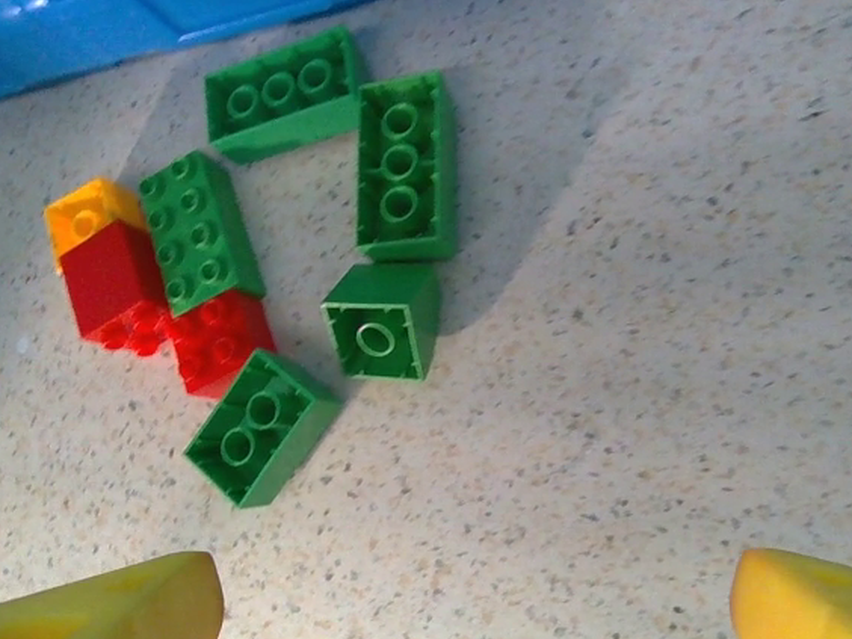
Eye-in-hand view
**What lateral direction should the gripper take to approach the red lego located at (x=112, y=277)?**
Left

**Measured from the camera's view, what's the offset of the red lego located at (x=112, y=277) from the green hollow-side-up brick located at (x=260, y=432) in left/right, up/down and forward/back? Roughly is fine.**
Left by 6 cm, then up by 6 cm, then forward by 1 cm

